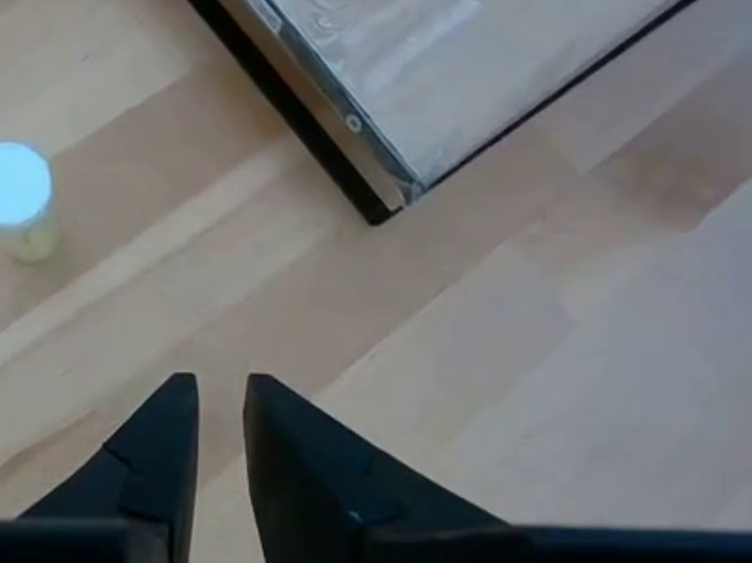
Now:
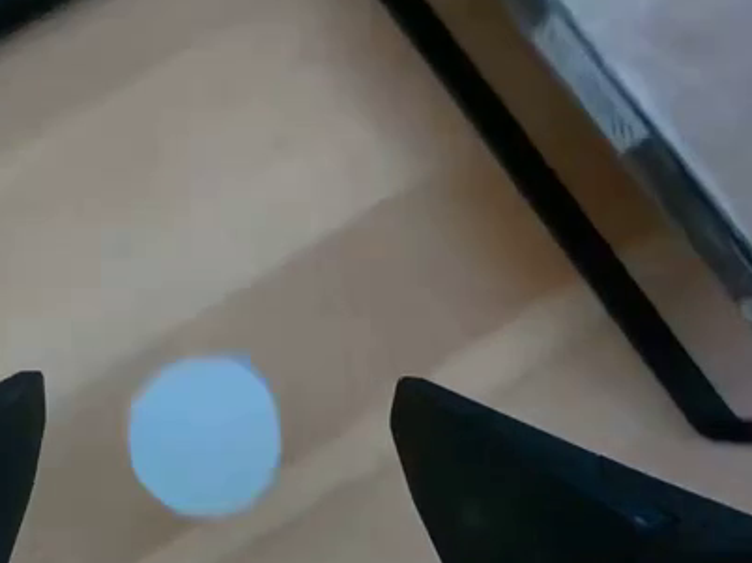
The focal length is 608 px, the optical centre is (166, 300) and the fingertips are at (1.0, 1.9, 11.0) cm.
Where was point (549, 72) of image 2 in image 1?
out of view
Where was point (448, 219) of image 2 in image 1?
[203, 97]
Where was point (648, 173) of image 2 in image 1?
[290, 47]
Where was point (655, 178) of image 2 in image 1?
[294, 51]
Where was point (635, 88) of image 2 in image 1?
out of view
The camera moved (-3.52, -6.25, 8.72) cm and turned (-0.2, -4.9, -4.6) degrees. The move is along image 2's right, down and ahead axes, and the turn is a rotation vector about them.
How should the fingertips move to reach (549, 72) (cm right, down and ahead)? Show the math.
Match in image 1: out of view, so can't triangulate
Depth ≈ 15.0 cm
Right of the camera ≈ 9.6 cm
Down from the camera ≈ -5.7 cm
From the fingertips = (right, down, depth) − fingertips = (9.6, -5.7, 15.0) − (1.0, 1.9, 11.0) = (8.6, -7.6, 4.0) cm
Between the fingers? no
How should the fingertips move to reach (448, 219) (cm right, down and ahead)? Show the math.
Match in image 1: (203, 97)
Lens distortion: small
With the camera's turn undone = (203, 97) rotated by (0.2, 4.9, 4.6) degrees = (272, 98)
Disparity in x = 272 − 448 = -176 px
Pixels from centre = 272 − 166 = 106 px
Depth = (focal length × move right − pixels from centre × move ahead) ÷ disparity = (608 × (-3.52) − 106 × 8.72) ÷ (-176) = (-2140.16 − 924.32) ÷ (-176) = -3064.48 ÷ (-176) = 17.4 cm
Right of the camera = (x − centre x) × depth ÷ focal length = (448 − 166) × 17.4 ÷ 608 = 8.1 cm
Down from the camera = (y − centre y) × depth ÷ focal length = (219 − 300) × 17.4 ÷ 608 = -2.3 cm
From the fingertips = (right, down, depth) − fingertips = (8.1, -2.3, 17.4) − (1.0, 1.9, 11.0) = (7.1, -4.2, 6.4) cm
Between the fingers? no
